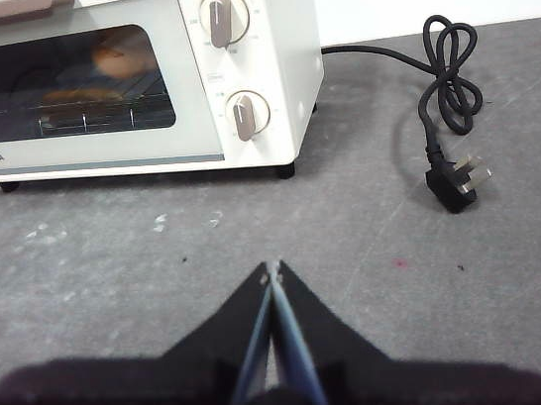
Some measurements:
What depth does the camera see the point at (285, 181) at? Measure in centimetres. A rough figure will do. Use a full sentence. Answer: Relative to the camera, the point at (285, 181) sits at a depth of 41 cm.
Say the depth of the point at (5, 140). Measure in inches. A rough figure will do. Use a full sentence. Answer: Looking through the camera, the point at (5, 140) is about 17 in away.
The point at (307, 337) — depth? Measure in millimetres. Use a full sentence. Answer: The distance between the lens and the point at (307, 337) is 87 mm.
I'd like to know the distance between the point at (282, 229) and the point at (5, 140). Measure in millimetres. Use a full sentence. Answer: Taking depth into account, the point at (282, 229) and the point at (5, 140) are 296 mm apart.
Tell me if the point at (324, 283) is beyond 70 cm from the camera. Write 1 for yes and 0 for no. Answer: 0
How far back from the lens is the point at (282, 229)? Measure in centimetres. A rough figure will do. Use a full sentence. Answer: From where the picture was taken, the point at (282, 229) is about 35 cm away.
